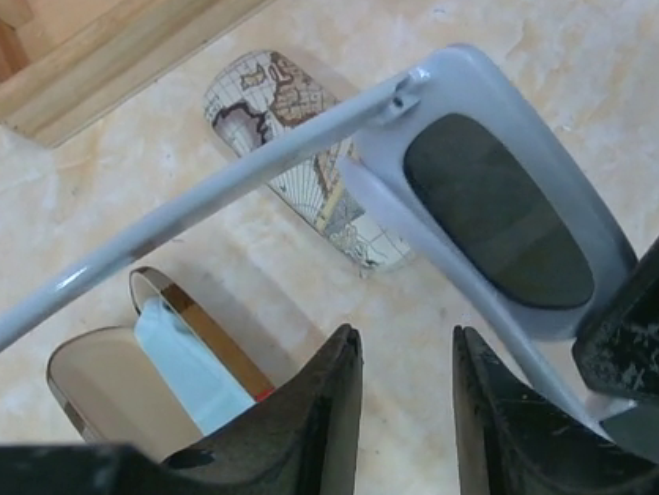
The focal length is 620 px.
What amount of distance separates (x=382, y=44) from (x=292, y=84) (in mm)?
68

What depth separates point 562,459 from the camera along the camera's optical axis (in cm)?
7.0

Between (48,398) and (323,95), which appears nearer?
(323,95)

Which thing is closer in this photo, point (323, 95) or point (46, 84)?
point (323, 95)

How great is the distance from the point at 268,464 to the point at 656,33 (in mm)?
353

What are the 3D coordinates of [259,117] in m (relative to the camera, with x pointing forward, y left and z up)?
(0.344, 0.037, 0.071)

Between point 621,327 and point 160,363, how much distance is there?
0.293 metres

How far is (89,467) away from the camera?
0.035 metres

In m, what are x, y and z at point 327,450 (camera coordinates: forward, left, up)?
(0.089, 0.000, -0.029)

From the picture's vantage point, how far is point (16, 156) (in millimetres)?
434

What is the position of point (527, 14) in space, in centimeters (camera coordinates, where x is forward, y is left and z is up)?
(35.4, -11.7, 13.7)

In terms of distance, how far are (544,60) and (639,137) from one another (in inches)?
2.77

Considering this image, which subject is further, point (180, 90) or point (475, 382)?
point (180, 90)

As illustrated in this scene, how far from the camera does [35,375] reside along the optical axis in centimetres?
39.2

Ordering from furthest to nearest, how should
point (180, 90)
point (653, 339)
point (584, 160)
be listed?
point (180, 90) > point (584, 160) > point (653, 339)

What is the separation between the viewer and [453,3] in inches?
14.56

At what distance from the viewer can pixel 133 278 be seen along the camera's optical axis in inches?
13.28

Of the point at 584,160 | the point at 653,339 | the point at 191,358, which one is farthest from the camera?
the point at 191,358

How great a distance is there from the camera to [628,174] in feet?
1.040

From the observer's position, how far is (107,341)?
14.09 inches

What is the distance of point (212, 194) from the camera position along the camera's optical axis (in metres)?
0.104

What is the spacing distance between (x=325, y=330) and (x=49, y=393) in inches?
6.86

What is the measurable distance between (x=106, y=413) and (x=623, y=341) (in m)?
0.284
